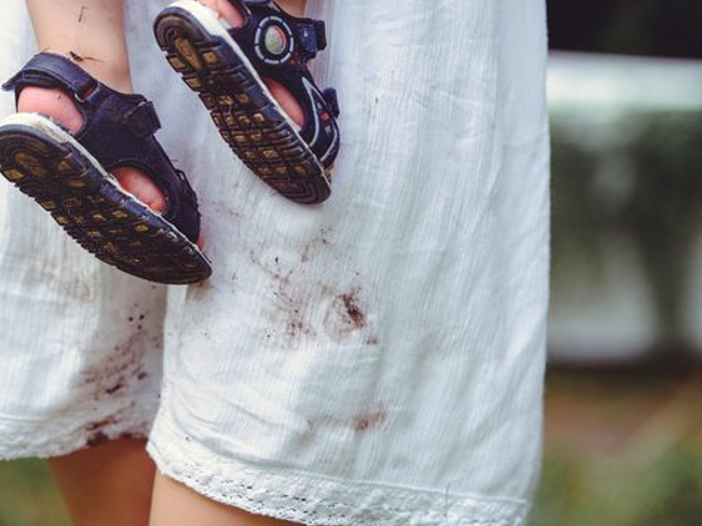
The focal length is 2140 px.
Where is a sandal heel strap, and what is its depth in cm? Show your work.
Location: (56, 73)
Endpoints: (11, 77), (98, 82)
Size in the image = sqrt((98 - 11)**2 + (82 - 77)**2) = 87 px
Actual size ~ 4.6 cm
Depth = focal length * actual size / size in the image = 2140 * 4.6 / 87 = 113.1 cm
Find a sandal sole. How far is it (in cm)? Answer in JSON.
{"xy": [92, 203], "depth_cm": 111.7}
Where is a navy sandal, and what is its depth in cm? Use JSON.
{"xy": [246, 87], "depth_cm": 108.4}
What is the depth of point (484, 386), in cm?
118.9
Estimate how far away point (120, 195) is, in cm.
111.2
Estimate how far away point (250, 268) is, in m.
1.16
